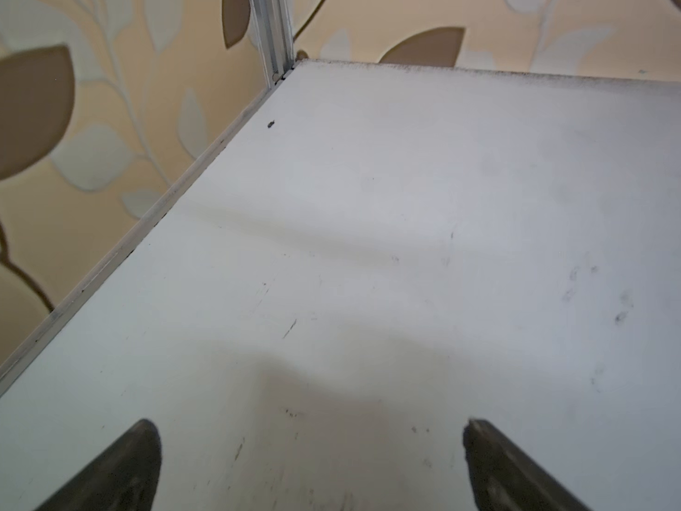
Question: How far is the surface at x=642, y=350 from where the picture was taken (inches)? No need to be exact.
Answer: 7

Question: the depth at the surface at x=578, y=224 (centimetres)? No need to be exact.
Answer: 23

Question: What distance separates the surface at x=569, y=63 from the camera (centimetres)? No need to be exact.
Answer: 37

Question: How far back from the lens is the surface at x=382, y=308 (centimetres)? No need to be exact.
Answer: 19

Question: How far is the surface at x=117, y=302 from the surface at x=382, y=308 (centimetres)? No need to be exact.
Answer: 18

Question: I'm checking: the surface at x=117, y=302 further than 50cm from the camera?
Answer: No

